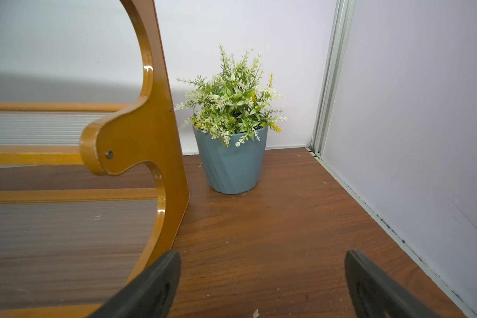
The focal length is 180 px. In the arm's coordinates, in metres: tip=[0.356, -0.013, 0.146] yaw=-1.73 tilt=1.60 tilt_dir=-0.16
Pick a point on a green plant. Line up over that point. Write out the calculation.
Green plant: at (236, 101)
Going straight down, the gripper lands: below the image
Offset right in the image ~ -0.030 m
Offset up in the image ~ 0.212 m
Image right, in the arm's axes = (cos(yaw), sin(yaw)) = (cos(-1.73), sin(-1.73)) = (-0.159, -0.987)
Image up, in the arm's axes = (-sin(yaw), cos(yaw)) = (0.987, -0.159)
Move = offset right * image right + offset up * image up = -0.030 * (-0.159, -0.987) + 0.212 * (0.987, -0.159) = (0.214, -0.004) m
Target = tip + move = (0.356, -0.013) + (0.214, -0.004) = (0.570, -0.017) m
Distance to move = sqrt(0.214**2 + (-0.004)**2) = 0.214 m
Lined up to begin with (within 0.02 m)? 0.214 >= 0.02, so no
